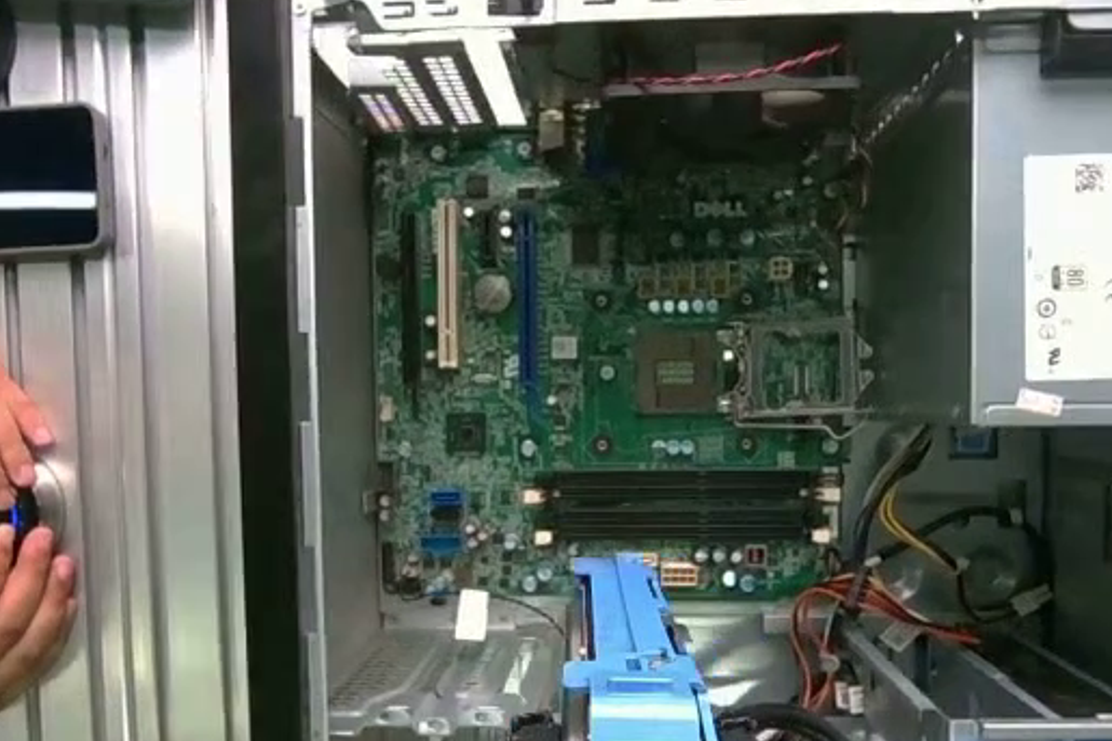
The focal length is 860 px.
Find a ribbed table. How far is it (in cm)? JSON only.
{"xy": [156, 567], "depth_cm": 48.5}
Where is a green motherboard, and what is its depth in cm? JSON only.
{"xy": [620, 353], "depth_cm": 44.5}
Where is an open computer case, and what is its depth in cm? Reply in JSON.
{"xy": [342, 361], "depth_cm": 40.7}
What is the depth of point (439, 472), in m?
0.454
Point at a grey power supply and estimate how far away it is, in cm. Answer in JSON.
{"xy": [1093, 243], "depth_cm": 29.4}
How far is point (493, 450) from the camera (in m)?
0.451
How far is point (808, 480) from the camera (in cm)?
43.7
